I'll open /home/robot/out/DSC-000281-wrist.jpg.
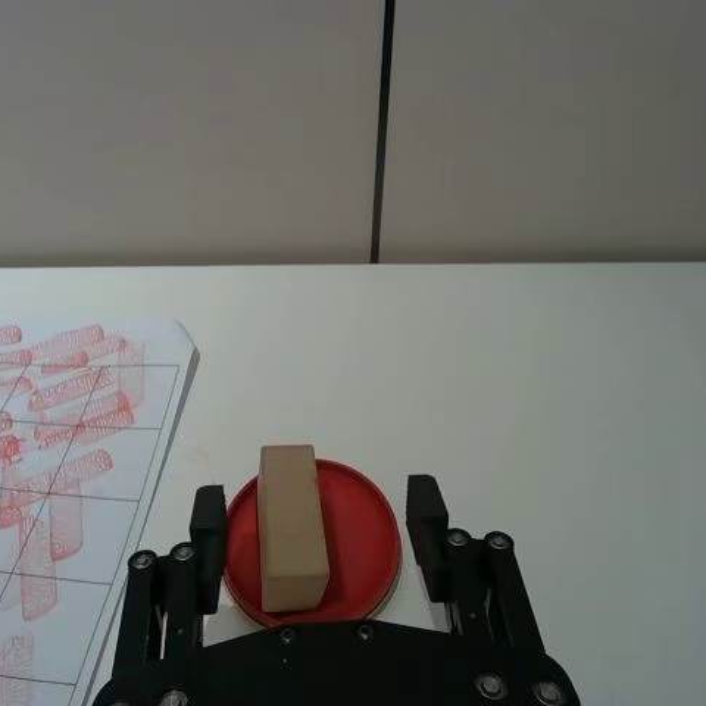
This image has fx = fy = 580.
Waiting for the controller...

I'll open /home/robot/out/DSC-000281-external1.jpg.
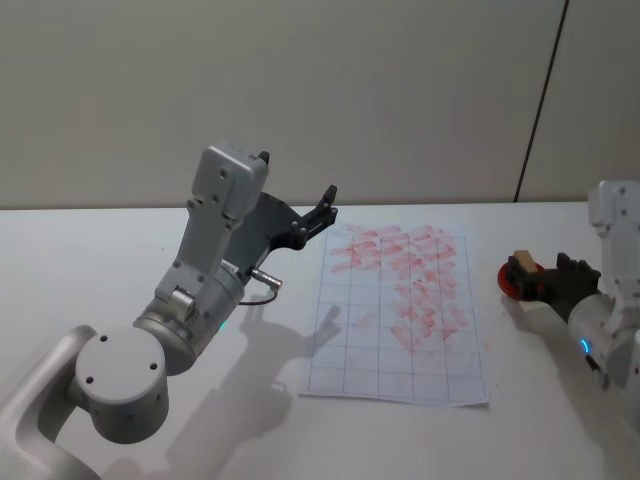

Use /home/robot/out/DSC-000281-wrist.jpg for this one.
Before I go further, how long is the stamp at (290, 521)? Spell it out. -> Five centimetres.
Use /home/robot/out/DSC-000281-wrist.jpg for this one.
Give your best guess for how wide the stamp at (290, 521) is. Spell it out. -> Two centimetres.
